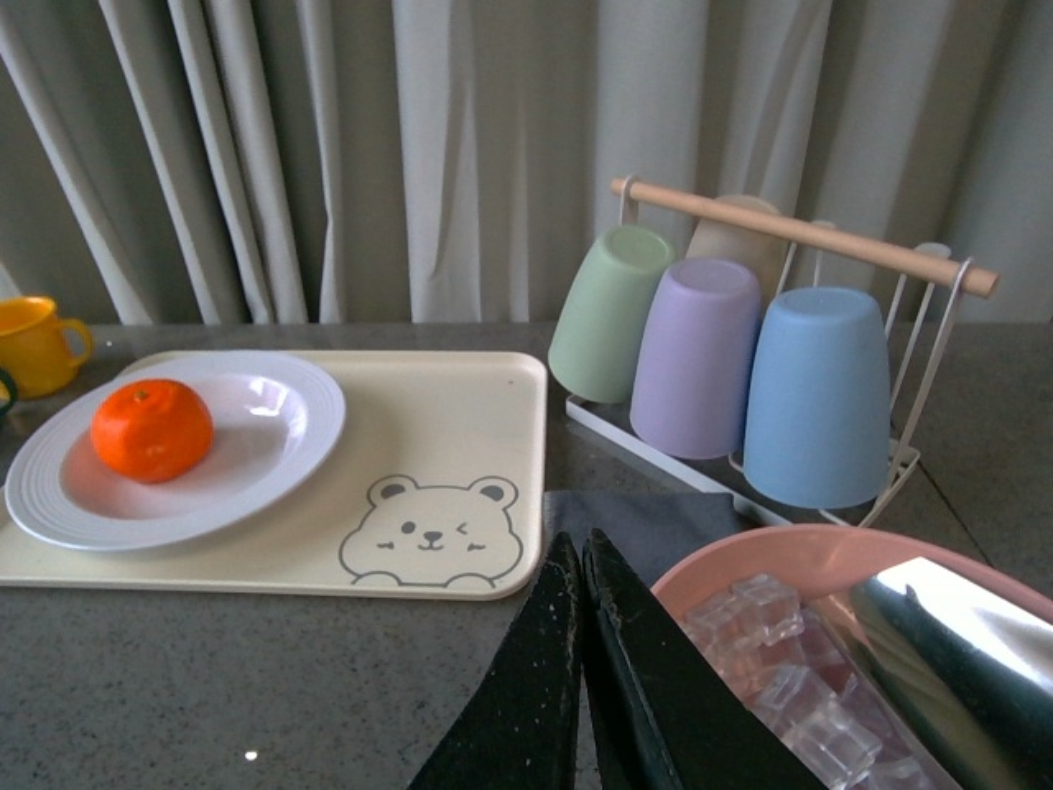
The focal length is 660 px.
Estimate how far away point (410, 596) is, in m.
0.37
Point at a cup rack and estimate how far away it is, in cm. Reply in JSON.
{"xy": [930, 264], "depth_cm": 34.3}
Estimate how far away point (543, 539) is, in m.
0.40
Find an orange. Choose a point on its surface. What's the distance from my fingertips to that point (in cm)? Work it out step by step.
Where the fingertips would meet: at (578, 550), depth ≈ 10.0 cm
Orange: at (152, 427), depth ≈ 43.8 cm
Ahead = object depth - fingertip depth = 43.8 - 10.0 = 33.8 cm
Right of the fingertips ≈ -26.0 cm
Down from the fingertips ≈ -0.6 cm
Straight-line distance = sqrt(ahead^2 + right^2 + down^2) = sqrt(33.8^2 + (-26.0)^2 + (-0.6)^2) = 42.6 cm
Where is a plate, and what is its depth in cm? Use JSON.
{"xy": [275, 407], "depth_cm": 51.9}
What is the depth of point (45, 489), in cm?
41.7
